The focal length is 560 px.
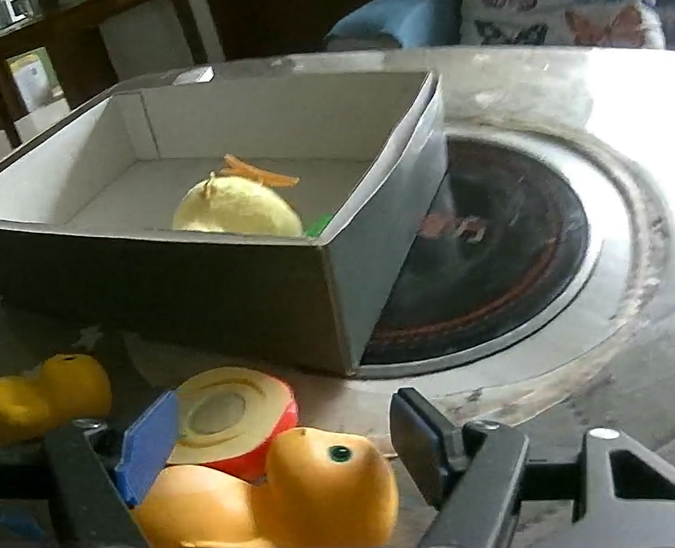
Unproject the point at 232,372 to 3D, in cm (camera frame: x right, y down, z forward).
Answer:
(-3.8, 3.6, 19.9)

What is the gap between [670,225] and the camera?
10.10 inches

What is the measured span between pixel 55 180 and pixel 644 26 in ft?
4.773

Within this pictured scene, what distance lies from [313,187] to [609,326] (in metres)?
0.208

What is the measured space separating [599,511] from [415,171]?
22.3 cm

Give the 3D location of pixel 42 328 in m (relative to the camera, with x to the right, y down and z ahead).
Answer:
(-0.187, 0.035, 0.318)

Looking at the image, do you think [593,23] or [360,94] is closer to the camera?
[360,94]

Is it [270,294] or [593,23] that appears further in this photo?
[593,23]

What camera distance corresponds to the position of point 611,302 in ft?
0.736

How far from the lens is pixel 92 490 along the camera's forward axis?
2.70 inches

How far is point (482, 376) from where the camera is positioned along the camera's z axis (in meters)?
0.211

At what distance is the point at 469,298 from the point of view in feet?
0.815

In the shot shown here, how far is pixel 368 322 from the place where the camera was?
239 millimetres

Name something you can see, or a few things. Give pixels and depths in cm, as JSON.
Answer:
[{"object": "yellow rubber duck", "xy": [38, 399], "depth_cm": 21.2}, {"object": "orange rubber duck", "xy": [277, 494], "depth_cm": 14.0}, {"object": "cardboard box", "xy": [210, 300], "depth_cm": 22.4}, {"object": "pale yellow plush chick", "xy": [240, 210], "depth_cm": 26.0}, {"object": "round dark inset", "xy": [501, 240], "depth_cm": 27.6}]

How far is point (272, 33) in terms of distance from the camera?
7.897 feet

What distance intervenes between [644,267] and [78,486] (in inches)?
9.86

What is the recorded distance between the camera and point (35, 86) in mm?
3339
